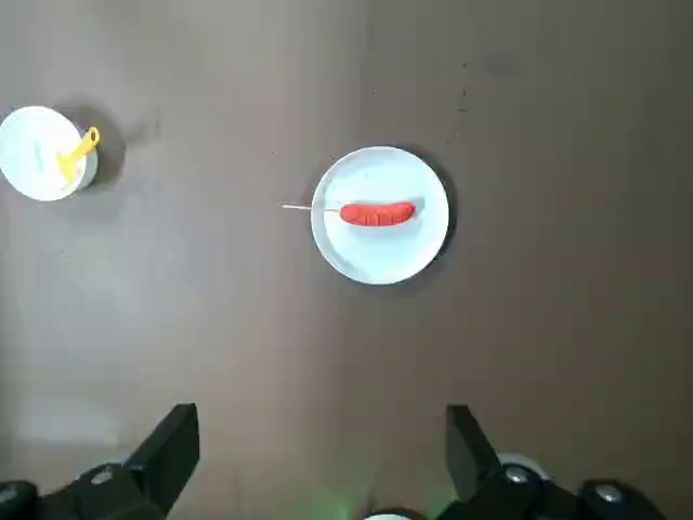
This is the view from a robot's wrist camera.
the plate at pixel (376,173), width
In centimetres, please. The width of the plate at pixel (376,173) is 19cm.
